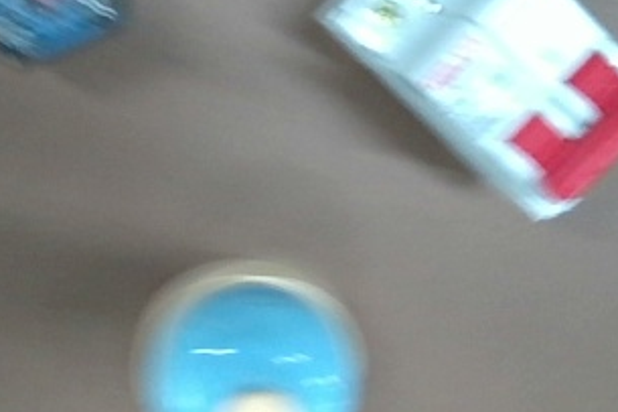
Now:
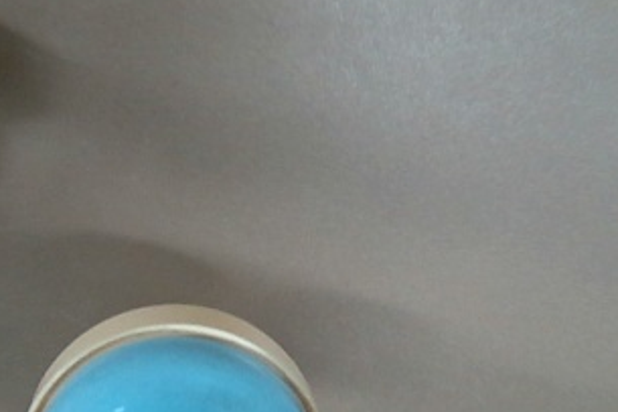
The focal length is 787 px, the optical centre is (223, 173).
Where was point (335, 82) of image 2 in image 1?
out of view
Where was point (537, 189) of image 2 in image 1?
out of view
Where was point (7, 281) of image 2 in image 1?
out of view
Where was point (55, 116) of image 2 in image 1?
out of view
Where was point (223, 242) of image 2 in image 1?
out of view
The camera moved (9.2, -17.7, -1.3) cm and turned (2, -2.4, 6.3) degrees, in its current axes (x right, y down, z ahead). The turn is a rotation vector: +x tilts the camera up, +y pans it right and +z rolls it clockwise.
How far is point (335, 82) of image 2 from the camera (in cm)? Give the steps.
In image 1: out of view, so can't triangulate
Depth by eye ≈ 20.5 cm
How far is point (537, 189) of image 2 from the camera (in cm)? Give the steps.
In image 1: out of view, so can't triangulate
Depth by eye ≈ 21.2 cm
